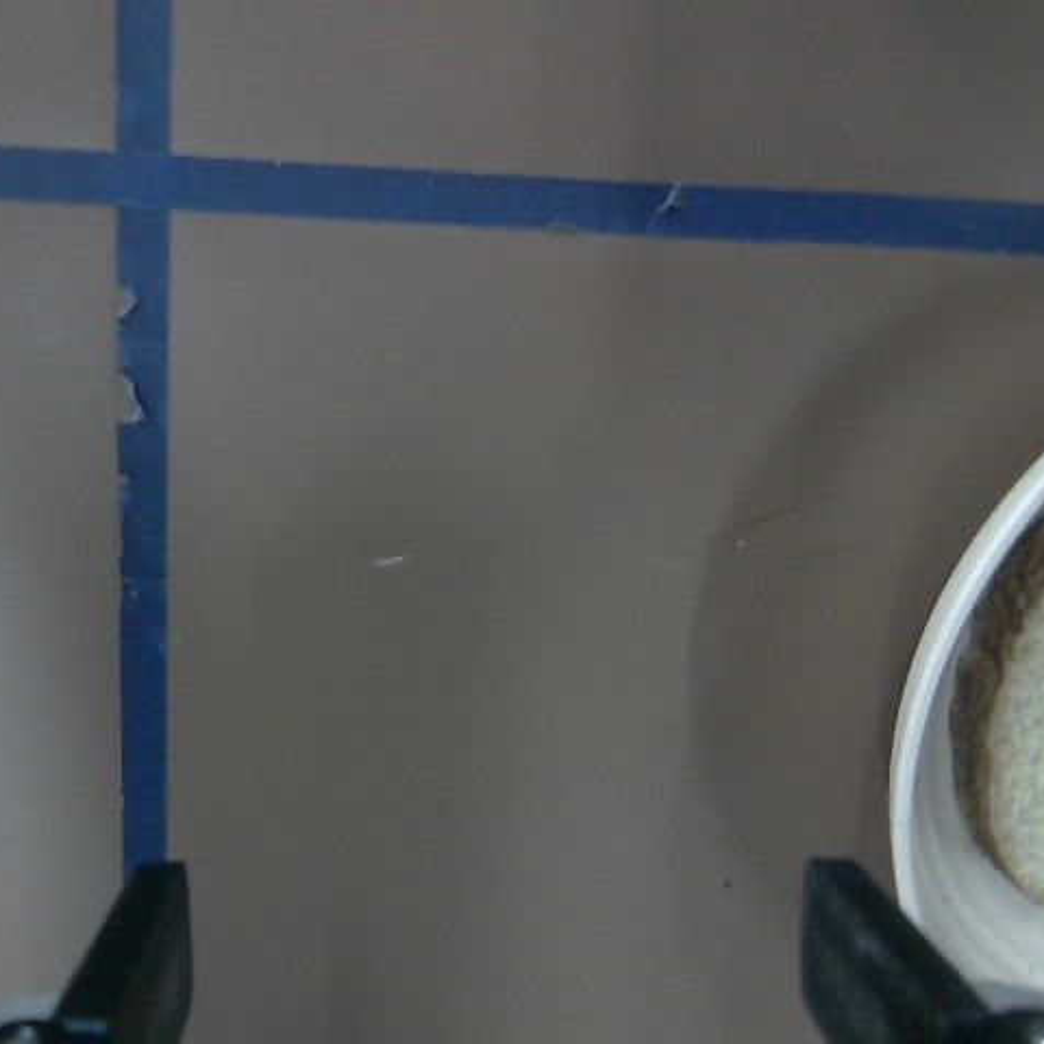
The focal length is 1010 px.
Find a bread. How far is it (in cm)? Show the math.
Position in the image: (1023, 716)
Edges: (1024, 533), (1024, 890)
Size in the image = 890 − 533 = 357 px
Real size ≈ 6.9 cm
Distance from the camera = focal length × real size ÷ size in the image = 1010 × 6.9 ÷ 357 = 19.5 cm
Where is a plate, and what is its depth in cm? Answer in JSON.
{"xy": [1027, 951], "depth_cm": 20.4}
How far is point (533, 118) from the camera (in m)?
0.183
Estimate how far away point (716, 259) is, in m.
0.191
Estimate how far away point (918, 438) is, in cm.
19.9
